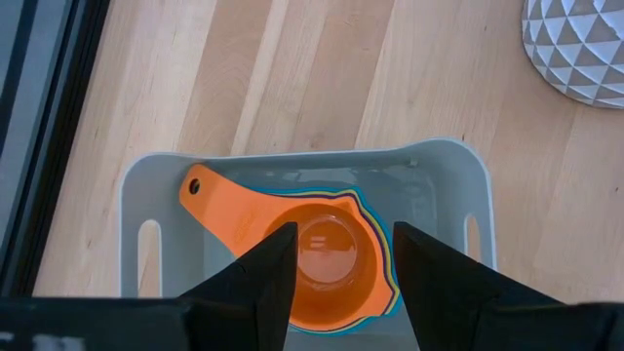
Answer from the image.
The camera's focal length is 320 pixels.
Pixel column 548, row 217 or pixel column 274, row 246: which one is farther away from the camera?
pixel column 548, row 217

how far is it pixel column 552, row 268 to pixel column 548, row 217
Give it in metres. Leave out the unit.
0.034

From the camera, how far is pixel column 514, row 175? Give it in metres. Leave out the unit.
0.219

